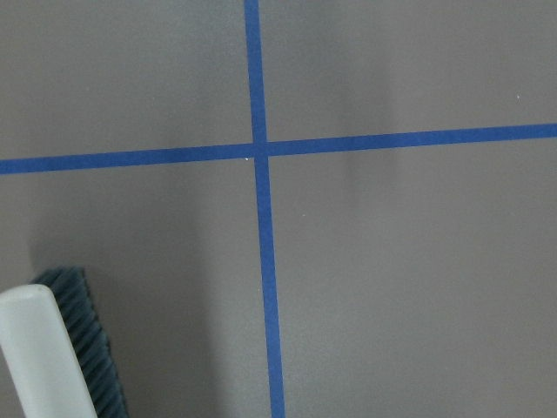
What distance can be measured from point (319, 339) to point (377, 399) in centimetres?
6.3

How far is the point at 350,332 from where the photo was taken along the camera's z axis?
293 millimetres

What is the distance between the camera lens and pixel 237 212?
0.286m

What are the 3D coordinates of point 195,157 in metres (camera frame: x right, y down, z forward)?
(-0.059, -0.035, 0.282)

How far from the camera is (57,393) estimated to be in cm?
23.3

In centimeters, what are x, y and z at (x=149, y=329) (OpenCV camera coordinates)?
(-9.3, 8.7, 28.8)

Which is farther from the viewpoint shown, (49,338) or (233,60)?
(233,60)

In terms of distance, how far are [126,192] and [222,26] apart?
5.25 inches

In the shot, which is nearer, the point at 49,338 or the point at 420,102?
the point at 49,338

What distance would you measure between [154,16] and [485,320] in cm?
32.0

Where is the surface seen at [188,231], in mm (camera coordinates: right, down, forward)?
(-65, 17, 285)

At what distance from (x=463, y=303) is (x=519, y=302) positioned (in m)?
0.042

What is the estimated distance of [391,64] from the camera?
28.3 cm

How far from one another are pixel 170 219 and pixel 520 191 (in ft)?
0.829

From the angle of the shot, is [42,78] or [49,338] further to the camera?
[42,78]

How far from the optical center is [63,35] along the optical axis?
0.275 meters

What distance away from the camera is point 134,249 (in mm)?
285

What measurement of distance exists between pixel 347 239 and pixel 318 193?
39 mm

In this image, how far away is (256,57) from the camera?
0.918 feet

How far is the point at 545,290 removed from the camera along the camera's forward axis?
0.295m

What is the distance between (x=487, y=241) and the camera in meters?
0.292
